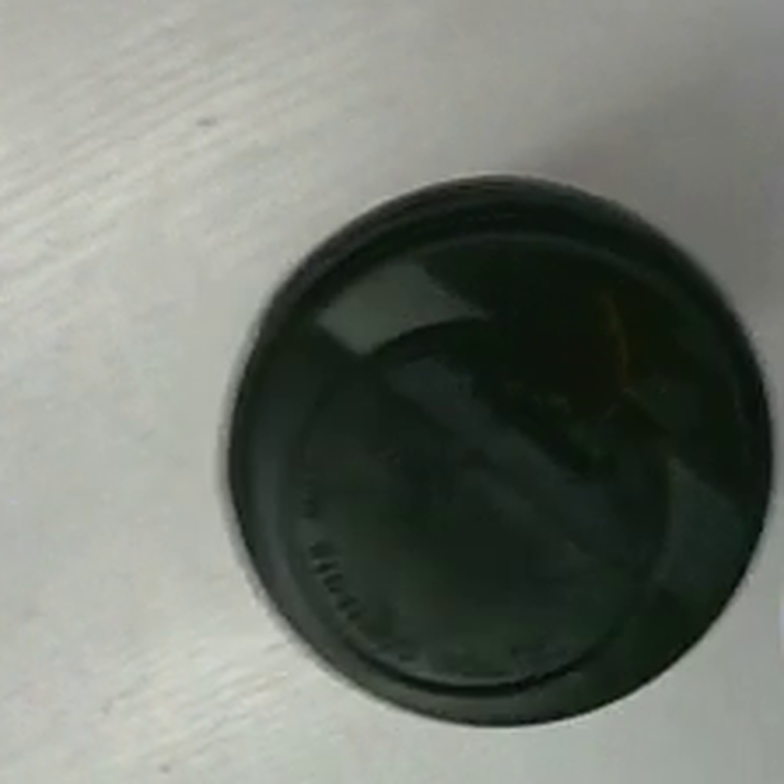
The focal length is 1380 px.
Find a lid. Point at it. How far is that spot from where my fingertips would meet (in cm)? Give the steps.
Where the fingertips would meet: at (364, 561), depth ≈ 14.9 cm
Lid: at (502, 446), depth ≈ 21.2 cm
Forward = object depth - fingertip depth = 21.2 - 14.9 = 6.3 cm
Right of the fingertips ≈ 2.0 cm
Down from the fingertips ≈ -1.0 cm
Total distance = √(forward² + right² + down²) = √(6.3² + 2.0² + (-1.0)²) = 6.7 cm
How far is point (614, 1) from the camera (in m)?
0.296
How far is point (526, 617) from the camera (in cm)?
21.8
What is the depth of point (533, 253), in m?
0.208
